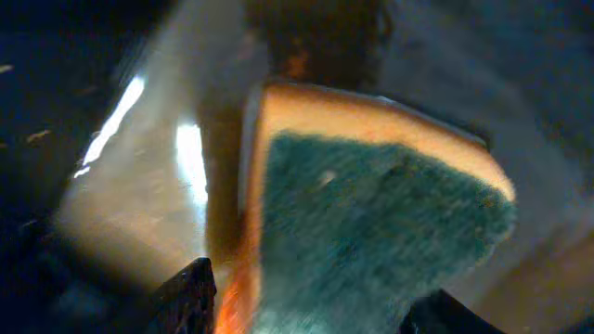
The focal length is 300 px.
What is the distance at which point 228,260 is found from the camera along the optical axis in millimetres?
101

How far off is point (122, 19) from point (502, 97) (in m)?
0.097

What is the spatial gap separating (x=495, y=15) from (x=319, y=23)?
4.1cm

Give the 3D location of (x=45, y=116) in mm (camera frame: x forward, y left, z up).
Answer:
(81, 69, 14)

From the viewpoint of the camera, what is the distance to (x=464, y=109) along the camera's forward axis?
7.9 centimetres

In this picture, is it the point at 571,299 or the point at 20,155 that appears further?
the point at 571,299

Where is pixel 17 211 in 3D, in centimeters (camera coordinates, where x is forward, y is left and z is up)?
(9.3, 8.8, -1.4)

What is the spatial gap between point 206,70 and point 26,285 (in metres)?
0.102

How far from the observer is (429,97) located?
0.078 meters

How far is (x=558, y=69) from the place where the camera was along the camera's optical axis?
75mm

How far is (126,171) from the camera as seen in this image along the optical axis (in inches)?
3.45

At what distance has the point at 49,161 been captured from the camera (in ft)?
0.283

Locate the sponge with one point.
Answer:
(371, 213)

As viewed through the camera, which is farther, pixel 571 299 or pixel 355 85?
pixel 571 299

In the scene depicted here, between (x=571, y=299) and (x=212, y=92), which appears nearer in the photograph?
(x=212, y=92)

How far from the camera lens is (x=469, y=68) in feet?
0.245

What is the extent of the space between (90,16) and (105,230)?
64 millimetres

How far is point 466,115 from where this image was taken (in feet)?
0.262
